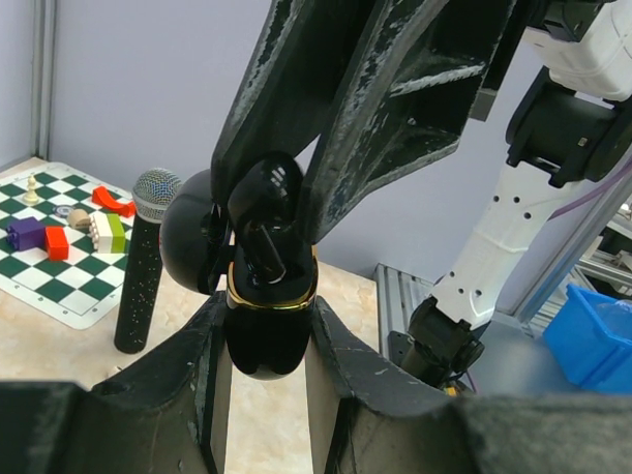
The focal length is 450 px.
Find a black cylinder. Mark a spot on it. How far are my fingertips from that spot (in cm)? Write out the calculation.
Where the fingertips would meet: pixel (266, 306), depth ≈ 14.9 cm
Black cylinder: pixel (145, 261), depth ≈ 47.1 cm
Forward = object depth − fingertip depth = 47.1 − 14.9 = 32.2 cm
Right of the fingertips ≈ -12.8 cm
Down from the fingertips ≈ -0.6 cm
Straight-line distance = √(forward² + right² + down²) = √(32.2² + (-12.8)² + (-0.6)²) = 34.7 cm
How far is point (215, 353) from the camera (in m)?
0.10
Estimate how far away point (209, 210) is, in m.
0.11
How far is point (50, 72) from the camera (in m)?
0.83
